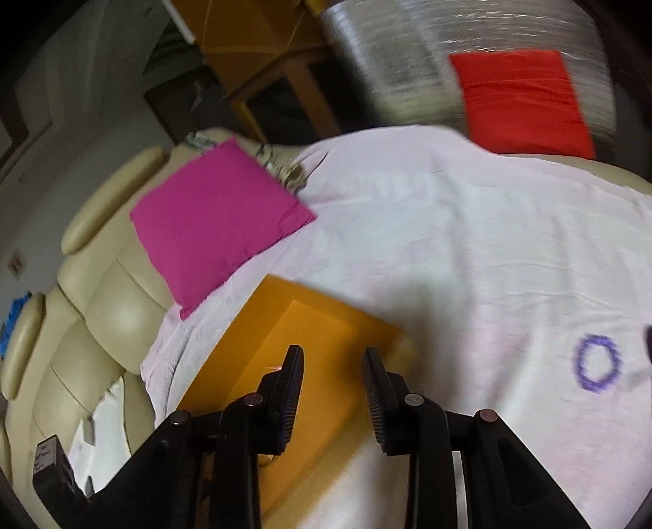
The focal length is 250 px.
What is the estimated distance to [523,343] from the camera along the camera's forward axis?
0.17 m

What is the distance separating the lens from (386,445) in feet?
0.23

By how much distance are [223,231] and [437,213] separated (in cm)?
42.4

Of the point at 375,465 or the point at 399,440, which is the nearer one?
the point at 399,440

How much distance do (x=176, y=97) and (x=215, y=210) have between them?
463.1 cm

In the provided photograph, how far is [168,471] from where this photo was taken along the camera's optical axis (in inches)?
1.61

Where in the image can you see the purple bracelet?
(598, 363)

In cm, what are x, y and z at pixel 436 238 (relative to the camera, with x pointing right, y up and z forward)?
(14.6, 6.6, 32.0)

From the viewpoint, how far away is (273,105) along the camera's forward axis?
2.571ft

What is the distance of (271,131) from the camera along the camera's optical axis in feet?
2.95

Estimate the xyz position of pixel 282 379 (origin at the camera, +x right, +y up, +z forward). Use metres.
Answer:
(-0.019, -0.037, 0.093)

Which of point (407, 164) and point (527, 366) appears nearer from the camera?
point (527, 366)

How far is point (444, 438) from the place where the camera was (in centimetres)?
5.9

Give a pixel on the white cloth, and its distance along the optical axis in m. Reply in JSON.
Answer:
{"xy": [448, 228], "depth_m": 0.322}

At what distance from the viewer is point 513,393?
15.4 centimetres

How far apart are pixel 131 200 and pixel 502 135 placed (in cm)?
113.8

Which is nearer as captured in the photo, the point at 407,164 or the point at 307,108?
the point at 407,164

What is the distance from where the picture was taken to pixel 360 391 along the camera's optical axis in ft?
0.73

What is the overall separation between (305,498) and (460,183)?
494mm
